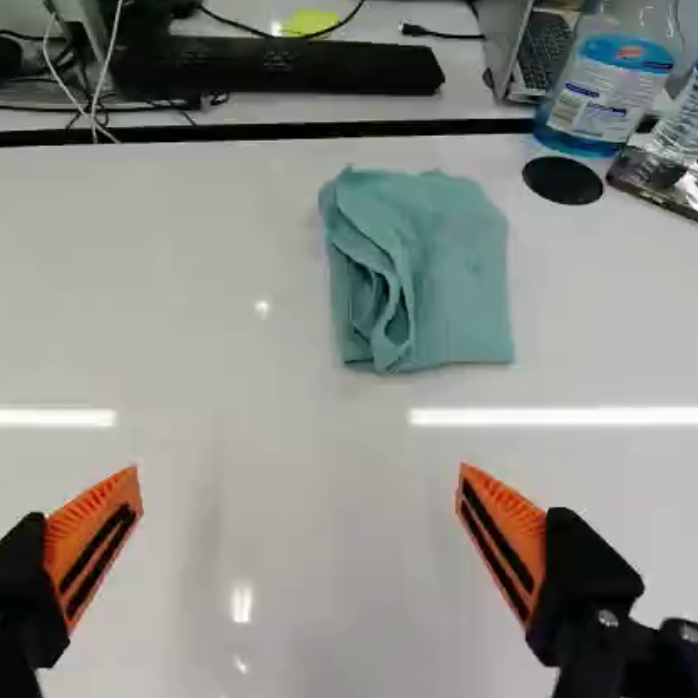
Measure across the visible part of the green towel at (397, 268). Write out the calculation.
Physical span: about 16.3 cm
Opposite edges: (330, 272), (505, 264)
Span in the image = sqrt((505 - 330)^2 + (272 - 264)^2) = 175 px
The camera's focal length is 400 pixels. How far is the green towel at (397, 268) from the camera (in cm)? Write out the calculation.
Distance = focal length * physical span / span in the image = 400 * 16.3 / 175 = 37.3 cm
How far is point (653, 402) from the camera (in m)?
0.325
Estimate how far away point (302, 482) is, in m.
0.293
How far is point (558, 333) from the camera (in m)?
0.360
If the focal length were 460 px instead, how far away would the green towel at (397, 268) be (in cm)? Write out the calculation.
Distance = focal length * physical span / span in the image = 460 * 16.3 / 175 = 42.8 cm
